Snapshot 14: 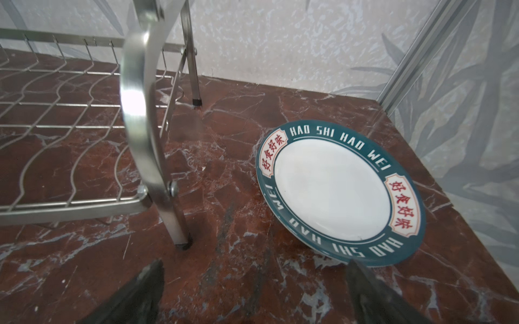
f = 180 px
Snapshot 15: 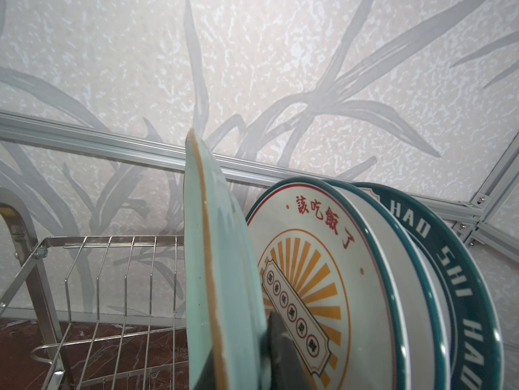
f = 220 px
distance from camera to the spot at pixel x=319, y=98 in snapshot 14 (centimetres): 39
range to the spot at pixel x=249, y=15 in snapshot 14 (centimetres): 35
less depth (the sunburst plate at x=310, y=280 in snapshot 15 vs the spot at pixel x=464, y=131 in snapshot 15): sunburst plate at x=310, y=280 in snapshot 15
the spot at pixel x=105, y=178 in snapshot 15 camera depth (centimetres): 38
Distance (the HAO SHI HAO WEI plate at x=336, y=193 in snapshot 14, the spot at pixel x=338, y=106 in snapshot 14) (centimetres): 22
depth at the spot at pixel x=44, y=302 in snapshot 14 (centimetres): 14
